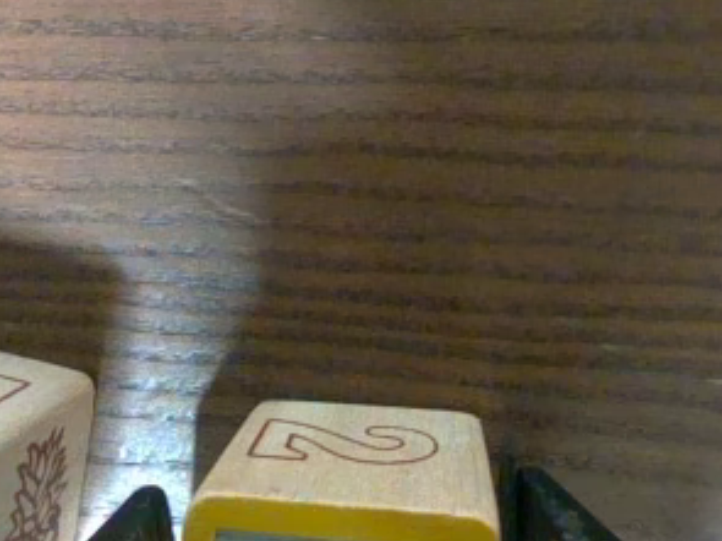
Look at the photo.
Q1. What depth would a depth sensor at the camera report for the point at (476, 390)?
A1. 10.2 cm

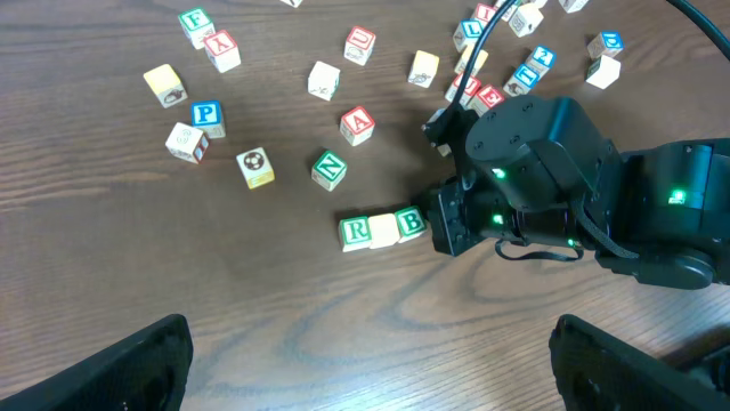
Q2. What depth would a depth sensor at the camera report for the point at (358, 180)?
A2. 44.4 cm

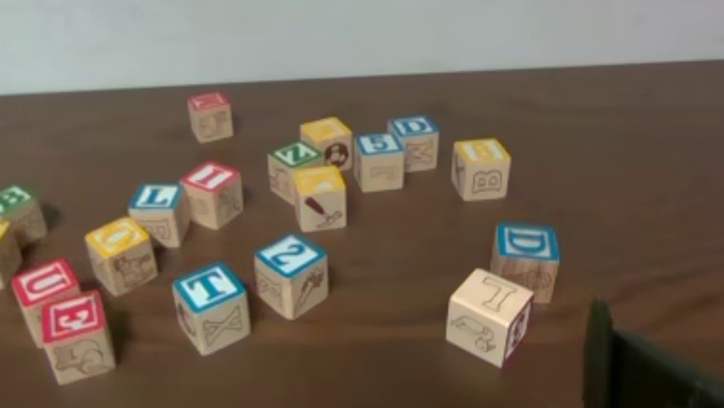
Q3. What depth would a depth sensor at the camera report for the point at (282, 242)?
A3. 35.0 cm

